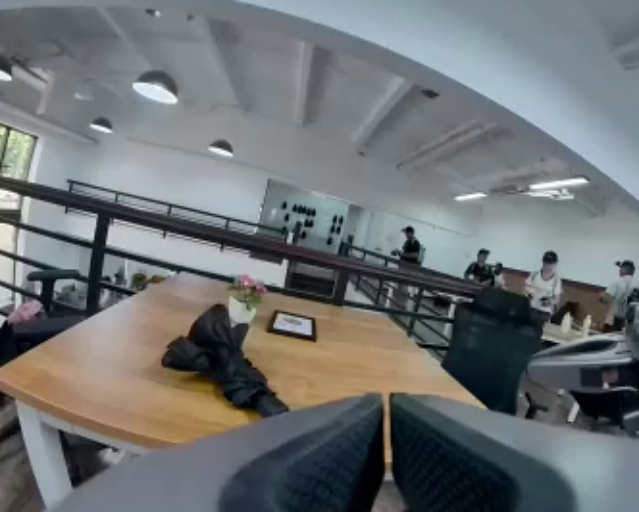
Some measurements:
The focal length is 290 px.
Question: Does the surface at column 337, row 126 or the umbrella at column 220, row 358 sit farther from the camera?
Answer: the surface at column 337, row 126

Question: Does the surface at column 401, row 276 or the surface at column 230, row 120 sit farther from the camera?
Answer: the surface at column 230, row 120

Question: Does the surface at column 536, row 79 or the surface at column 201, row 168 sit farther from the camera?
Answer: the surface at column 201, row 168

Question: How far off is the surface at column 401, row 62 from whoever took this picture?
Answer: 1.41 m

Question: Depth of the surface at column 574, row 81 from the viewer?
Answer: 1.47 m

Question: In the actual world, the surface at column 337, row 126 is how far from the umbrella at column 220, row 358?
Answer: 5.72 m

